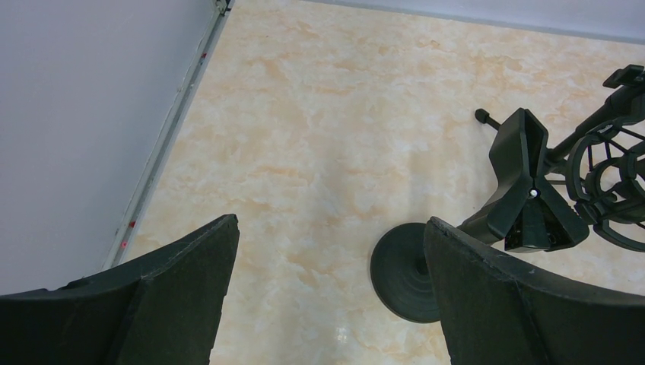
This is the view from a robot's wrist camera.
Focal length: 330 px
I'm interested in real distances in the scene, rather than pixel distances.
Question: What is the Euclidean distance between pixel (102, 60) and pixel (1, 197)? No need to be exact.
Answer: Close to 7 inches.

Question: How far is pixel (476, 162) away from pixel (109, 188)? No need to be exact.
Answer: My estimate is 19 inches.

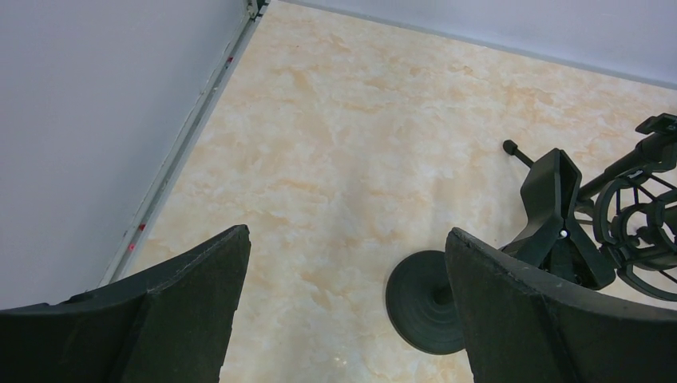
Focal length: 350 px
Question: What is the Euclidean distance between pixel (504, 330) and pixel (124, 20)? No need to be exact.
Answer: Close to 17 inches.

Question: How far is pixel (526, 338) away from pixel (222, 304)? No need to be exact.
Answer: My estimate is 4 inches.

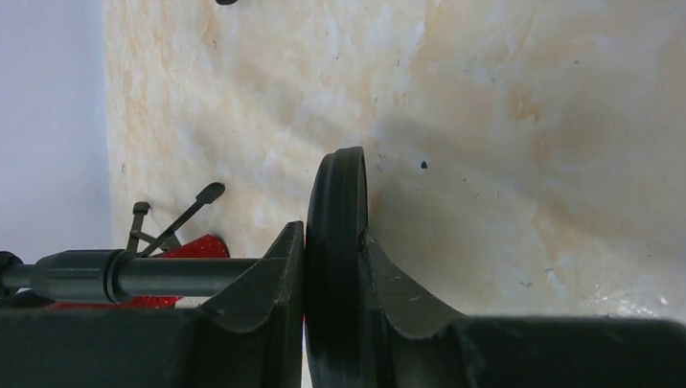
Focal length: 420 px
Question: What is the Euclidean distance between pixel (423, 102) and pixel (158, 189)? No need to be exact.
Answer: Close to 14 inches.

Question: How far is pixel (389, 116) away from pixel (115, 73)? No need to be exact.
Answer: My estimate is 16 inches.

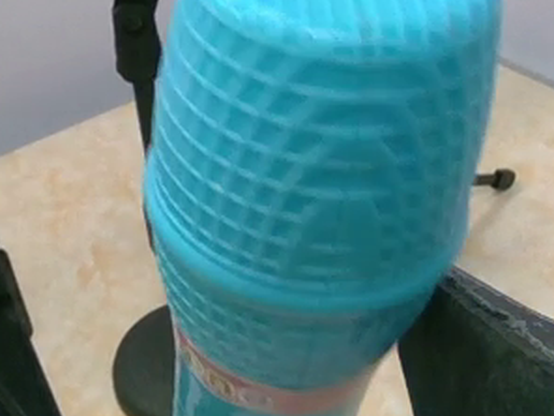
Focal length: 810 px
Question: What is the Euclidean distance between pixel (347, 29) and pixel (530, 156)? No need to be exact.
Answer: Close to 25 inches.

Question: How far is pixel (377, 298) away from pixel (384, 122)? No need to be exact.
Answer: My estimate is 1 inch.

